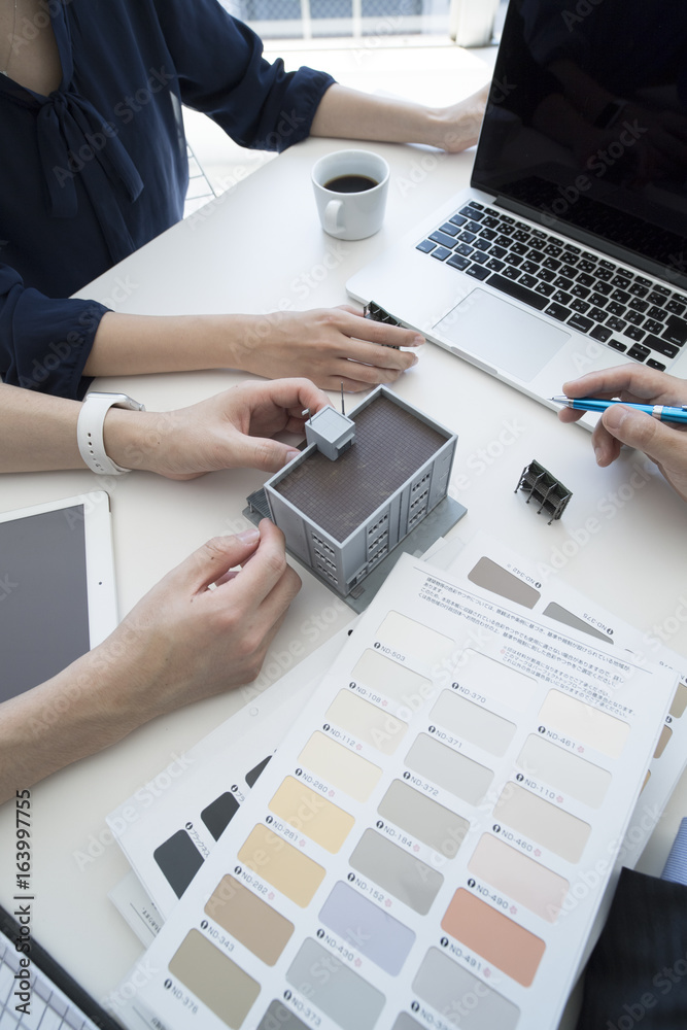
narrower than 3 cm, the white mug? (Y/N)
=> N
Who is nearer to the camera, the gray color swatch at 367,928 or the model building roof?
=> gray color swatch
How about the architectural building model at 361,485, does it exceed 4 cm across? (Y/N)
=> Y
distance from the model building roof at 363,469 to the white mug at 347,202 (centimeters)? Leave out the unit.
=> 29.7
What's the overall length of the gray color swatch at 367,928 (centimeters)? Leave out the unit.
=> 4.9
